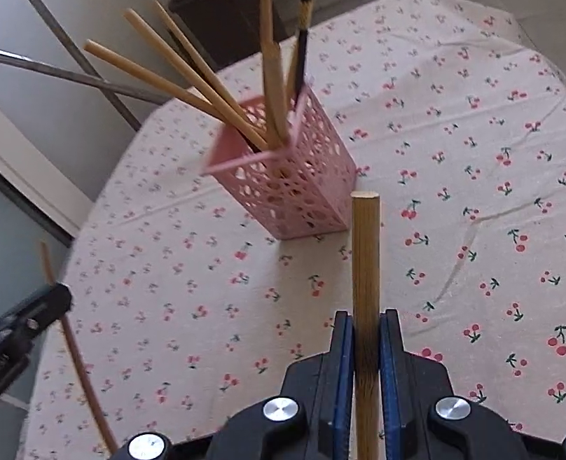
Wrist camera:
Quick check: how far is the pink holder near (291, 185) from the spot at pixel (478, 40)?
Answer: Around 26.9 centimeters, point to point.
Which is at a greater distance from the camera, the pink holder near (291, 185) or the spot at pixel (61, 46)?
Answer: The spot at pixel (61, 46) is the farther one.
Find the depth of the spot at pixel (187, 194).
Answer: Looks like 47.8 centimeters.
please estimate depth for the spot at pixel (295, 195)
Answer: The camera is 30.9 centimeters from the spot at pixel (295, 195).
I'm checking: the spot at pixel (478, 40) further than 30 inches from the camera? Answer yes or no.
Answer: No.
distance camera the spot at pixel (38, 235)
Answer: Its depth is about 56.3 centimeters.
